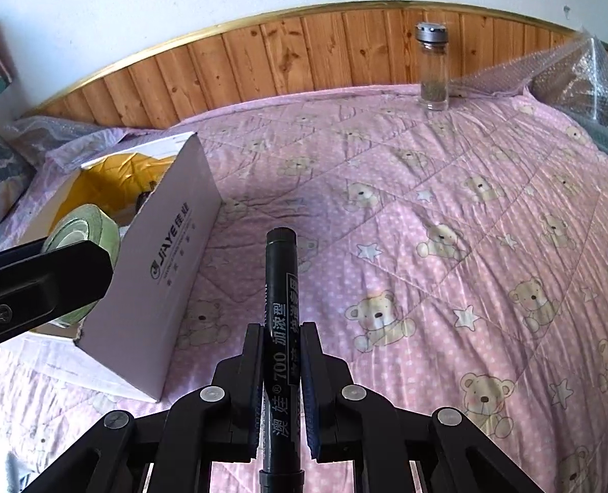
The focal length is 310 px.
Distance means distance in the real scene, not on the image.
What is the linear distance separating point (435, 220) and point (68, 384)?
1.594 ft

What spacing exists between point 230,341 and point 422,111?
0.573m

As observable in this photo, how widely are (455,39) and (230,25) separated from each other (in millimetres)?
520

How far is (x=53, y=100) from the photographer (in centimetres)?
66.5

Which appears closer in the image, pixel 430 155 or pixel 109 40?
pixel 430 155

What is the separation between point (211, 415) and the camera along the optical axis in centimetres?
6.9

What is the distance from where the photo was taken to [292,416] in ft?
0.320

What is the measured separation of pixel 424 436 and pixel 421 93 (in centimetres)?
69.8

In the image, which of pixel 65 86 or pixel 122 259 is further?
pixel 65 86

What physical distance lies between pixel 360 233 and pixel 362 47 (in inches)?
19.59

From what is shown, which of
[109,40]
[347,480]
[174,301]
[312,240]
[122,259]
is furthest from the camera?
[109,40]

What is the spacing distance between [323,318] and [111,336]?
0.189 m

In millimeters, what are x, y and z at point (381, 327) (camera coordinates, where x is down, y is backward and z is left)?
(74, -277, -72)

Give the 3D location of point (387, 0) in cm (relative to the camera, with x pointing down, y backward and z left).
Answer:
(-53.5, -51.1, -19.6)

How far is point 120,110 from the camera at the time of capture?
2.356 ft

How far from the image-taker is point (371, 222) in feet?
1.233

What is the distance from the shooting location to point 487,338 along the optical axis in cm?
24.5

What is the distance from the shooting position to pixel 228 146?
589mm

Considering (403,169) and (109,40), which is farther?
(109,40)

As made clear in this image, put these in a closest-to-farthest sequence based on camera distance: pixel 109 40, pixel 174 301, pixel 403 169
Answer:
pixel 174 301
pixel 403 169
pixel 109 40

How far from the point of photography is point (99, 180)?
0.424 m

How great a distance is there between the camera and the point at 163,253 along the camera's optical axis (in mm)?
287

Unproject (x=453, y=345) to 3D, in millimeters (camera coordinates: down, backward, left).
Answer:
(87, -250, -136)
